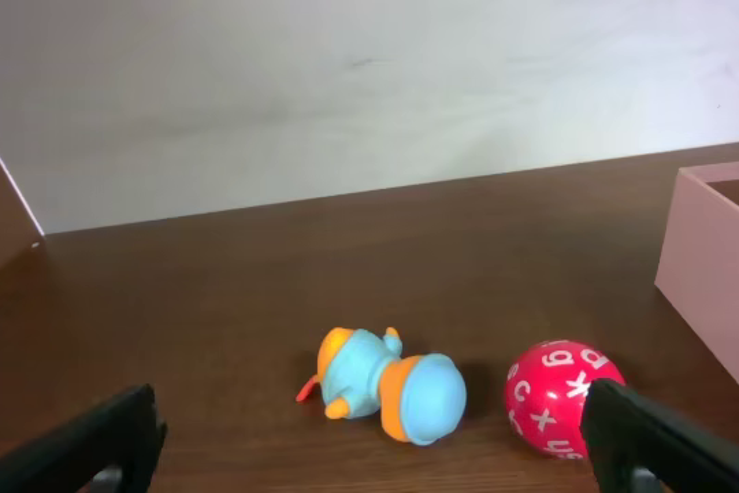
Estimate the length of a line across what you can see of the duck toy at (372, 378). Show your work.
Physical size ≈ 9.9 cm
Endpoints: (318, 353), (458, 419)
Size in pixels = √((458 − 318)² + (419 − 353)²) = 155 px
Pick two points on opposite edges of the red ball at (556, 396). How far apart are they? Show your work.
Physical size ≈ 6.3 cm
Endpoints: (532, 445), (583, 344)
Size in pixels = √((583 − 532)² + (445 − 344)²) = 113 px
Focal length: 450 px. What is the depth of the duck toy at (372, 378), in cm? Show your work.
Depth = focal length × physical size / size in pixels = 450 × 9.9 / 155 = 28.7 cm
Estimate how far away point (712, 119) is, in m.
0.571
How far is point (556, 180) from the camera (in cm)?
56.6
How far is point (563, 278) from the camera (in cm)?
39.4
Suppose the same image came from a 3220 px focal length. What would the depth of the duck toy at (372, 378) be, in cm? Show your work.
Depth = focal length × physical size / size in pixels = 3220 × 9.9 / 155 = 205.7 cm
